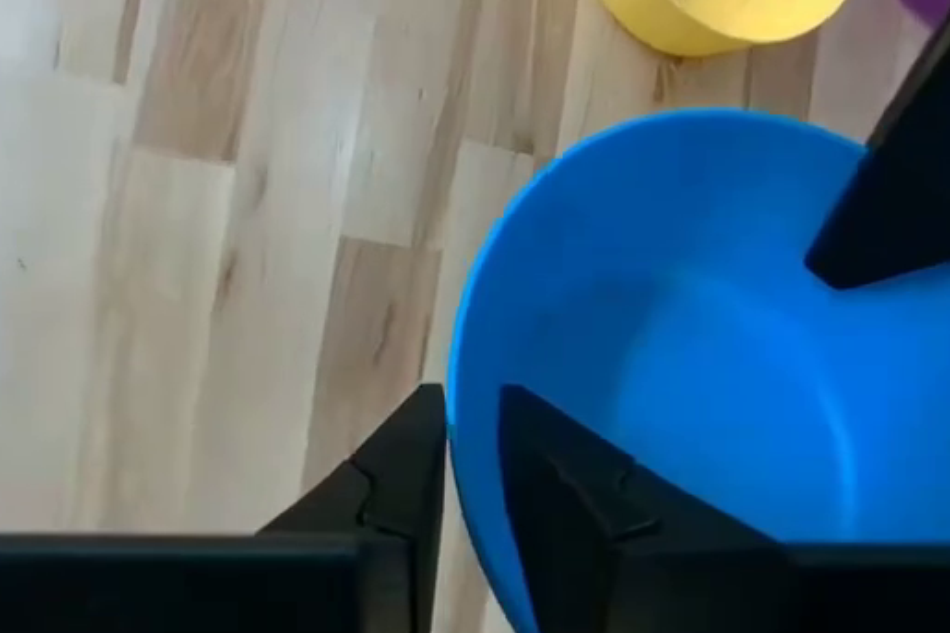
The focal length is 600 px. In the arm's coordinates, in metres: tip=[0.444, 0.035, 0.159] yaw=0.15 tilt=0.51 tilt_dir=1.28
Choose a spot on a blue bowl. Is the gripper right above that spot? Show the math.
Blue bowl: pixel (807, 397)
Going straight down, the gripper lands at: (366, 402)
Gap right in the picture ≈ 0.086 m
Gap up in the picture ≈ 0.004 m
Picture right, in the arm's axes = (cos(yaw), sin(yaw)) = (cos(0.15), sin(0.15)) = (0.989, 0.149)
Picture up, in the arm's axes = (-sin(yaw), cos(yaw)) = (-0.149, 0.989)
Move = gap right × picture right + gap up × picture up = 0.086 × (0.989, 0.149) + 0.004 × (-0.149, 0.989) = (0.084, 0.017) m
Target = tip + move = (0.444, 0.035) + (0.084, 0.017) = (0.528, 0.052) m
Distance to move = √(0.084² + 0.017²) = 0.086 m
Lined up (within 0.02 m)? 0.086 ≥ 0.02, so no
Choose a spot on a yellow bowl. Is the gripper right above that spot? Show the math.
Yellow bowl: pixel (692, 17)
Going straight down, the gripper lands at: (366, 402)
Gap right in the picture ≈ 0.116 m
Gap up in the picture ≈ 0.148 m
Picture right, in the arm's axes = (cos(yaw), sin(yaw)) = (cos(0.15), sin(0.15)) = (0.989, 0.149)
Picture up, in the arm's axes = (-sin(yaw), cos(yaw)) = (-0.149, 0.989)
Move = gap right × picture right + gap up × picture up = 0.116 × (0.989, 0.149) + 0.148 × (-0.149, 0.989) = (0.093, 0.164) m
Target = tip + move = (0.444, 0.035) + (0.093, 0.164) = (0.537, 0.199) m
Distance to move = √(0.093² + 0.164²) = 0.189 m
Lined up (within 0.02 m)? 0.189 ≥ 0.02, so no
